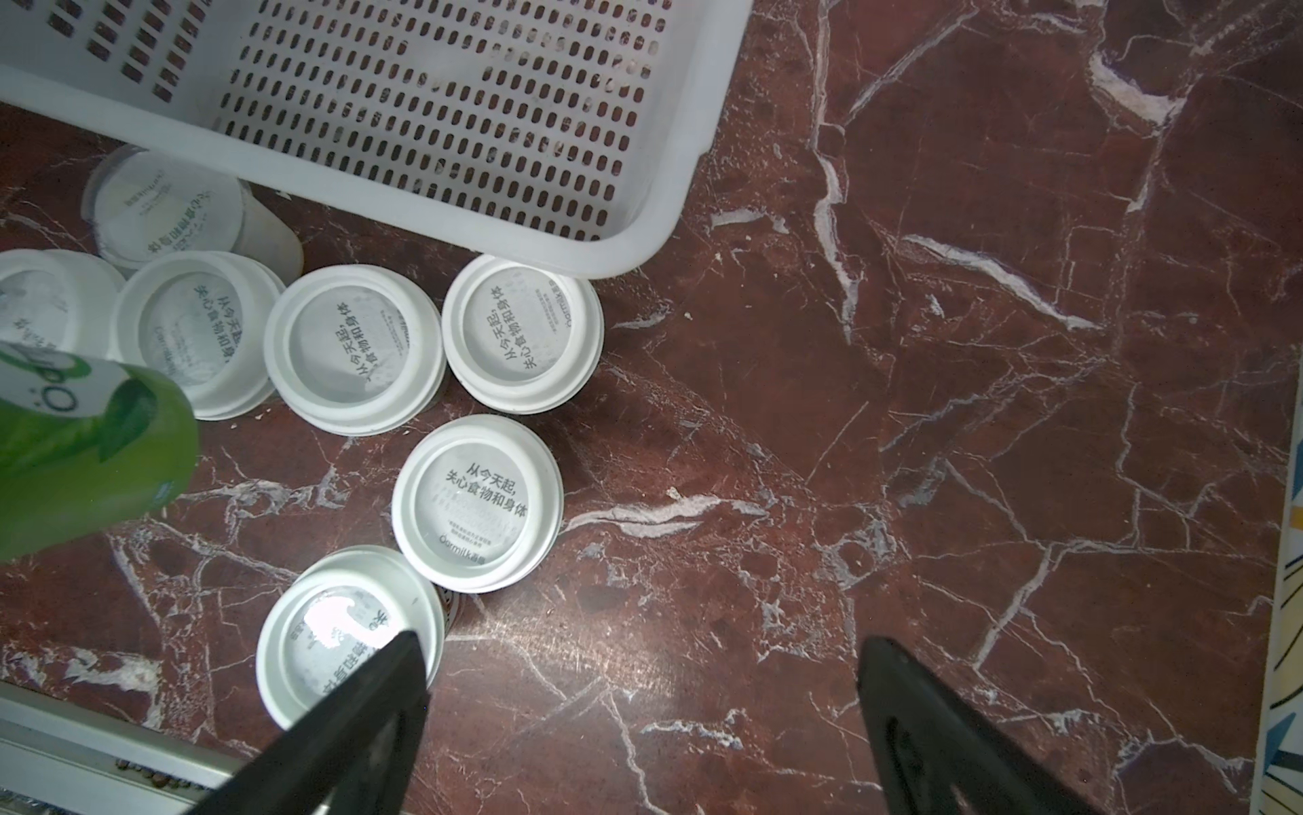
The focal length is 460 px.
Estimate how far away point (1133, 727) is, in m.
0.260
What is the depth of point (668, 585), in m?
0.266
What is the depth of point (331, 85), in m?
0.287
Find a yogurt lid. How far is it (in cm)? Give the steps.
Location: (477, 490)
Endpoints: (403, 466), (553, 540)
Size in the image = √((553 - 403)² + (540 - 466)²) = 167 px
Physical size ≈ 6.9 cm
Depth = focal length × physical size / size in the image = 460 × 6.9 / 167 = 19.0 cm
